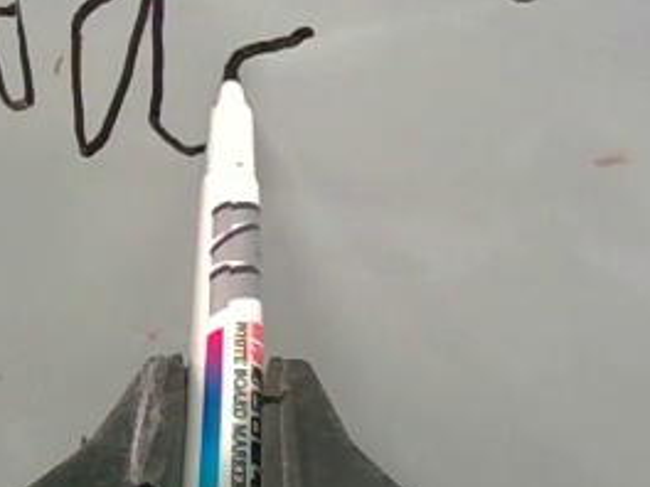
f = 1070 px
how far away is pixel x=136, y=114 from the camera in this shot About 21.6 centimetres.
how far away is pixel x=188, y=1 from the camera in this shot About 19.8 centimetres.
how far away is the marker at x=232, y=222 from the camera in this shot About 16.7 centimetres.
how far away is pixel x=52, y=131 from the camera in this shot About 22.5 centimetres.
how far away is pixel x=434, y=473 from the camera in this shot About 24.1 centimetres.
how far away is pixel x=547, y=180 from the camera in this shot About 19.4 centimetres.
